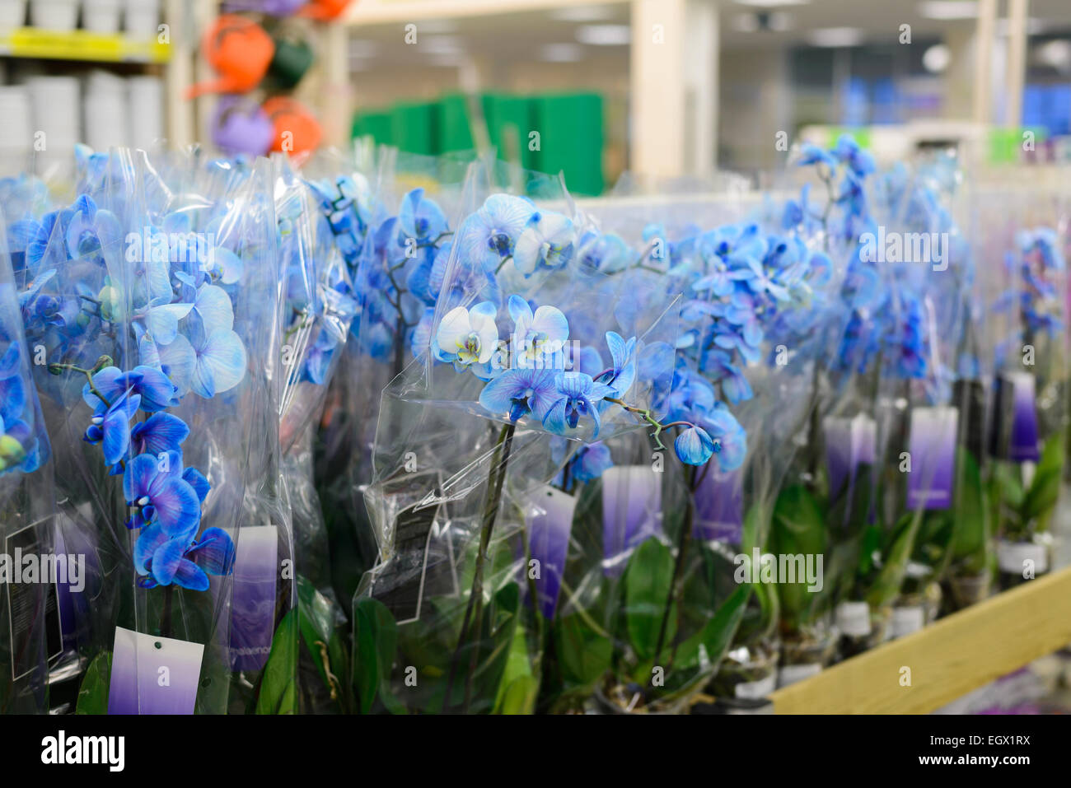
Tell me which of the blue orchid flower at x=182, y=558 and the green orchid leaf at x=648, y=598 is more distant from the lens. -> The green orchid leaf.
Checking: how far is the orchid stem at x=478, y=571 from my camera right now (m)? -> 1.38 m.
